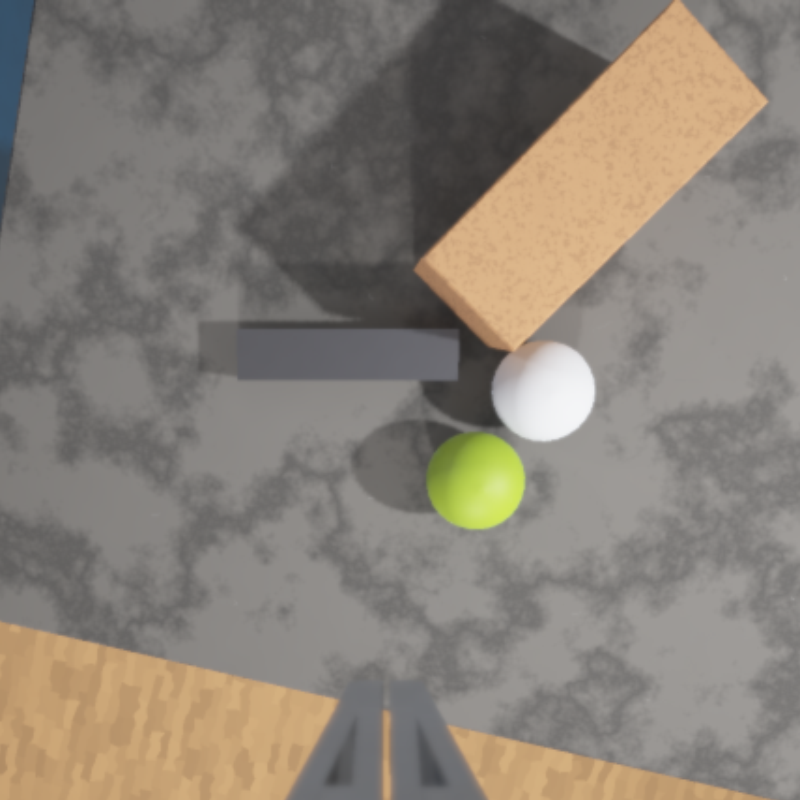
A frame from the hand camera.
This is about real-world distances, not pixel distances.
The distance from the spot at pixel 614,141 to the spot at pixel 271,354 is 14.7 centimeters.
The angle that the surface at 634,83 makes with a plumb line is 90°.
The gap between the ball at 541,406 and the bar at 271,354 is 1.4 centimeters.
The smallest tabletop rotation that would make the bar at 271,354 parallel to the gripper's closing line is 0°.
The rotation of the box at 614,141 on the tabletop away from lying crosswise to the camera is 45°.
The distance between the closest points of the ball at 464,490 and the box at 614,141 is 3.4 centimeters.
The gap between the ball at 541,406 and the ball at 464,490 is 0.5 centimeters.
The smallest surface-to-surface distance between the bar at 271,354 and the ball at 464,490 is 2.1 centimeters.
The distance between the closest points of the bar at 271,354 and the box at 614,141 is 0.5 centimeters.
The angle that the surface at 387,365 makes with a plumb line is 90°.
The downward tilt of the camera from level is 84°.
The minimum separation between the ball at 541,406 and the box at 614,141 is 0.6 centimeters.
